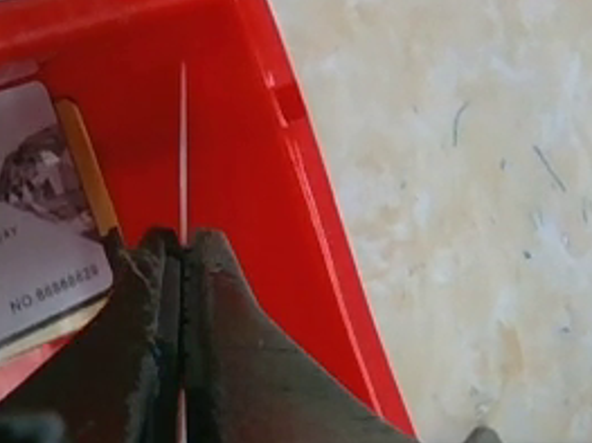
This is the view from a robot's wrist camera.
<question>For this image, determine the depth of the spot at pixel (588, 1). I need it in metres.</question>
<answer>Approximately 0.429 m.</answer>
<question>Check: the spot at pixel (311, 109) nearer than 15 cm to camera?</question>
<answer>no</answer>
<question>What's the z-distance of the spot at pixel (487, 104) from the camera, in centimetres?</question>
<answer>I'd estimate 37.5 cm.</answer>
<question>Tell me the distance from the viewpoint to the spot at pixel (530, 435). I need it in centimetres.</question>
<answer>The spot at pixel (530, 435) sits about 37.0 cm away.</answer>
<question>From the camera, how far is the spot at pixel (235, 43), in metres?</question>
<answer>Around 0.198 m.</answer>
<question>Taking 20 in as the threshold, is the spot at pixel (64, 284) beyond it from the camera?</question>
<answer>no</answer>
